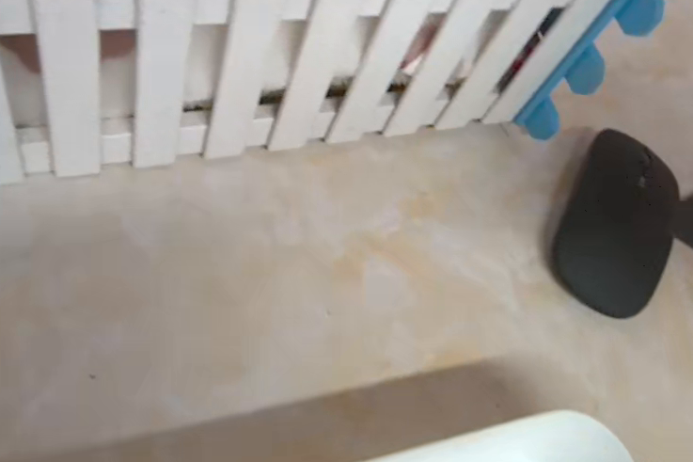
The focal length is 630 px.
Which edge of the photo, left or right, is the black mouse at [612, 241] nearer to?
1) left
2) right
2

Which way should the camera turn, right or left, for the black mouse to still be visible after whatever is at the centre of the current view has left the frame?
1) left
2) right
2

